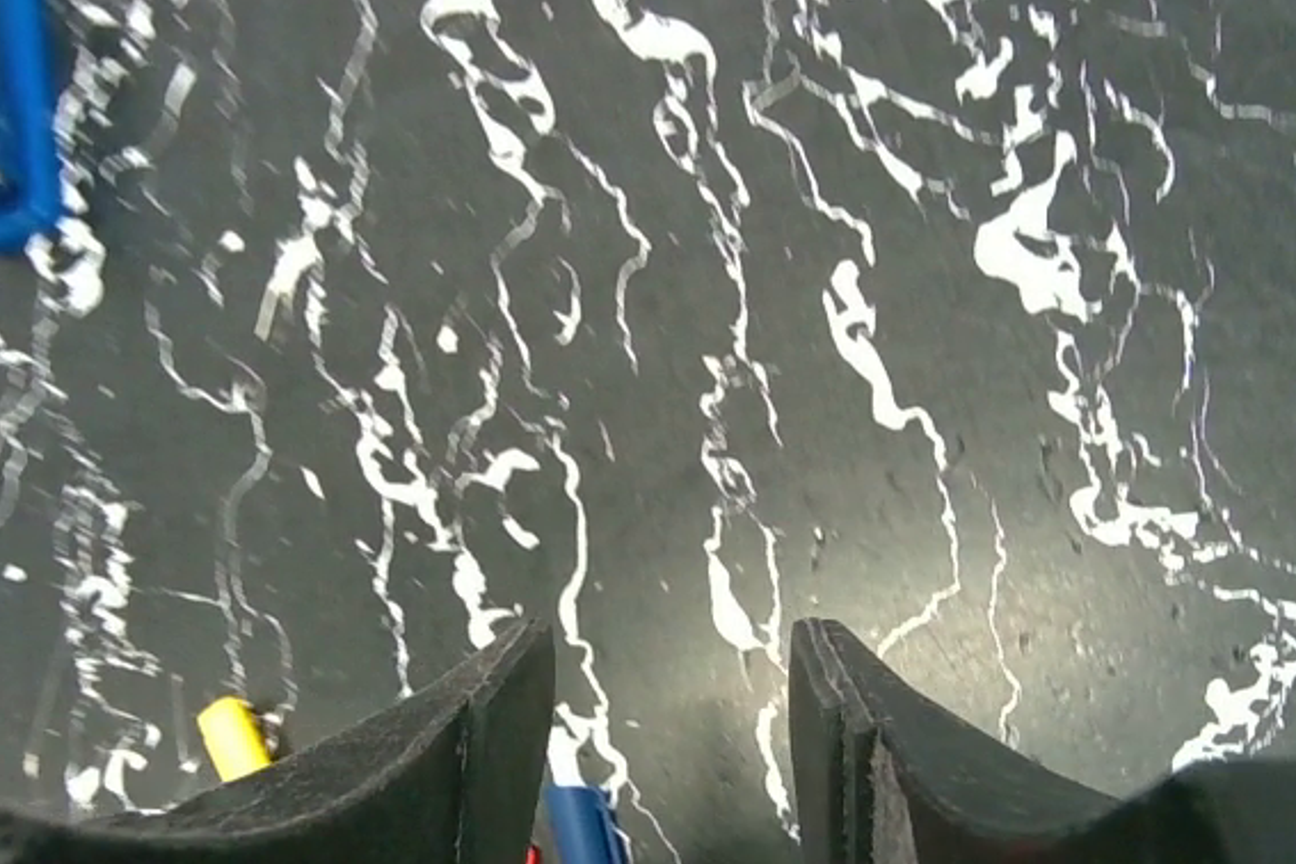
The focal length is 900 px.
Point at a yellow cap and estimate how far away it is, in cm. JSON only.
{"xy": [227, 725], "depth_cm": 24.5}
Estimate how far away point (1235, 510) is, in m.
0.229
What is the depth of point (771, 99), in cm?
28.0
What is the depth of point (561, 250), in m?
0.278
